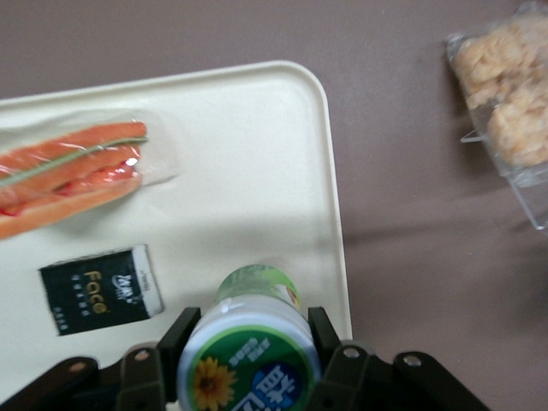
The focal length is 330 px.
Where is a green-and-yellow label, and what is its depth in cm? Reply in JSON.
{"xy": [253, 368], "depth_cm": 11.8}
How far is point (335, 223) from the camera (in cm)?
25.1
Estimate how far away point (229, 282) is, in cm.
17.3
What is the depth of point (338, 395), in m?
0.078
